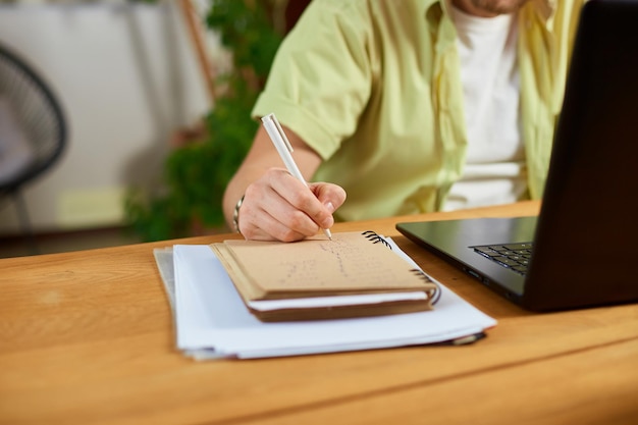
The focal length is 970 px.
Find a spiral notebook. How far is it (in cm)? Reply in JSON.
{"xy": [325, 278], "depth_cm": 86.1}
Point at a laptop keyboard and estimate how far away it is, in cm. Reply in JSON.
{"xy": [508, 255], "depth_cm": 100.5}
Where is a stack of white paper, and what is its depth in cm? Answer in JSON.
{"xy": [253, 336], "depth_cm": 80.5}
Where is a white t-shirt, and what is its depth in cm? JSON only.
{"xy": [490, 112], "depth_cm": 151.5}
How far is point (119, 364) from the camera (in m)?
0.78
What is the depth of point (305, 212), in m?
1.02
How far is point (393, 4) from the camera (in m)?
1.40
